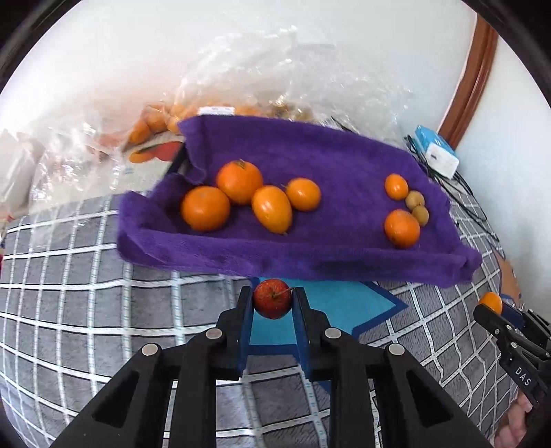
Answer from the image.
point (306, 234) distance to camera: 18.9 cm
point (426, 129) camera depth: 37.6 cm
point (241, 267) or point (213, 97) farther away: point (213, 97)
point (415, 227) vs point (287, 390) closest: point (287, 390)
depth at point (154, 204): 14.3 cm
point (306, 234)–point (287, 390) distance: 13.0 cm
